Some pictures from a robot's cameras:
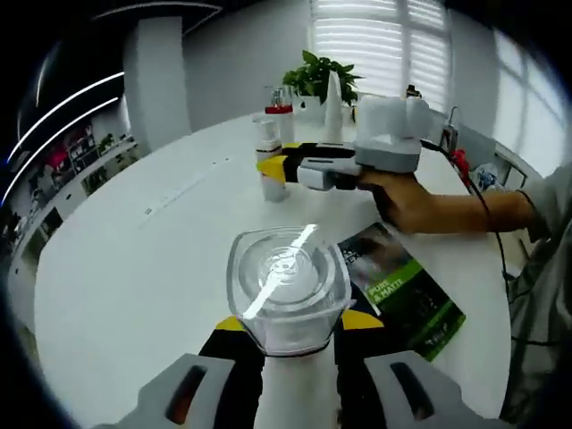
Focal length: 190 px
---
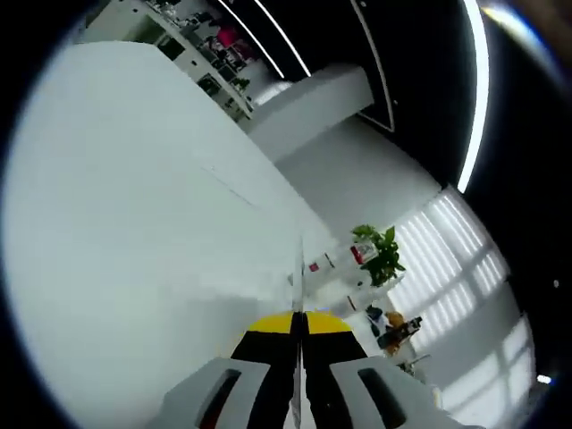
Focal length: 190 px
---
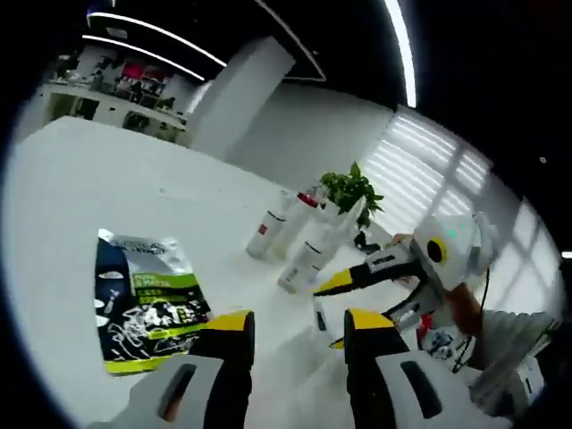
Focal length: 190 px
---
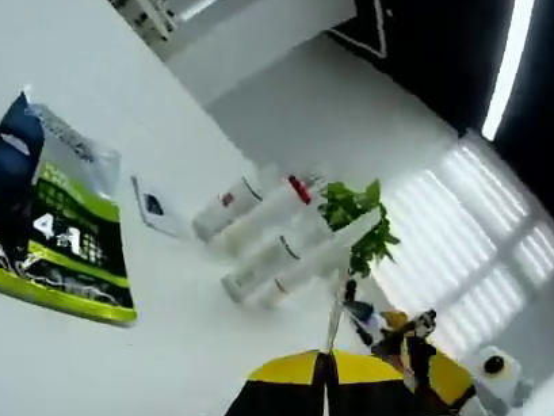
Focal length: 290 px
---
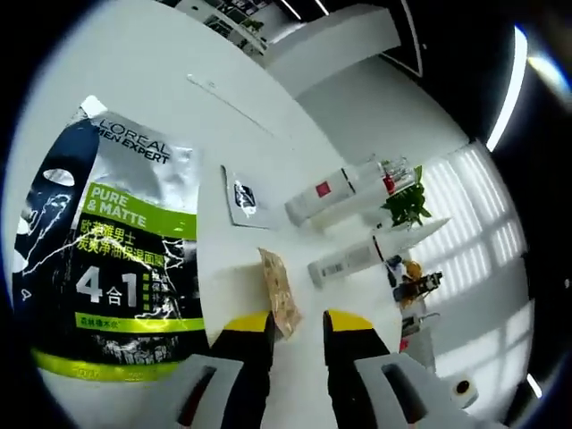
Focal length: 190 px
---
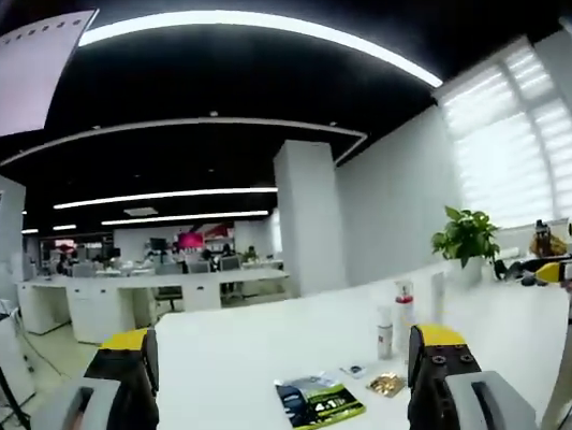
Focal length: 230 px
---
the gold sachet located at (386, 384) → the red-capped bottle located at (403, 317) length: 18 centimeters
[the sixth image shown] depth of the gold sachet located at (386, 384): 30 centimeters
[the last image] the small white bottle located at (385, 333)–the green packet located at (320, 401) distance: 21 centimeters
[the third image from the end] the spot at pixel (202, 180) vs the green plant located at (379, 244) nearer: the spot at pixel (202, 180)
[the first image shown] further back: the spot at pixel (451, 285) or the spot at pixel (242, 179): the spot at pixel (242, 179)
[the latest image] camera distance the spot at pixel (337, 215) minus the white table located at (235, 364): 289 centimeters
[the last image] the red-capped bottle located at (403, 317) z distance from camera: 44 centimeters
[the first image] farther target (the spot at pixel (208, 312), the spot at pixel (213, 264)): the spot at pixel (213, 264)
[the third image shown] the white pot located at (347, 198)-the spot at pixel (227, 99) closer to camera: the white pot located at (347, 198)
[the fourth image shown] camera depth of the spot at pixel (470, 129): 245 centimeters
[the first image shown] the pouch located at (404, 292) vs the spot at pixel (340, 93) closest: the pouch located at (404, 292)
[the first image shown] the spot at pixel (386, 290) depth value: 16 centimeters
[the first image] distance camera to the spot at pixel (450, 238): 21 centimeters
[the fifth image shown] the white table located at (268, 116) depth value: 34 centimeters
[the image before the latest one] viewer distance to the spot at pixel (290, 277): 18 centimeters
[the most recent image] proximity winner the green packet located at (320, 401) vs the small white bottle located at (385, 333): the green packet
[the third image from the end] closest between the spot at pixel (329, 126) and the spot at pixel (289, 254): the spot at pixel (289, 254)
